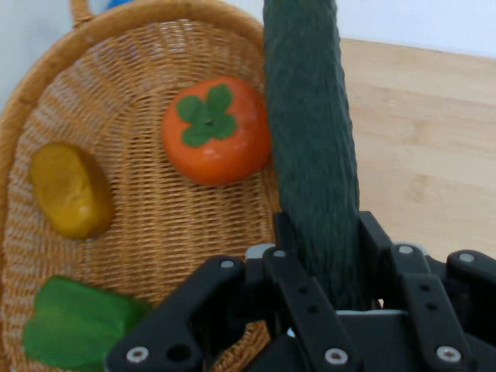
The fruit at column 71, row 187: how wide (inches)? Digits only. 2.3
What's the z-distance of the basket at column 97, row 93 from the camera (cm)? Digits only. 44.8
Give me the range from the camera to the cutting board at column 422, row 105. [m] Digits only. 0.399
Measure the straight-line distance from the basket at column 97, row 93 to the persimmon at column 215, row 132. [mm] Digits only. 161
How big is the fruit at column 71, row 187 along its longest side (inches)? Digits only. 3.4
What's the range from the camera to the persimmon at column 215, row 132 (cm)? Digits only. 35.1
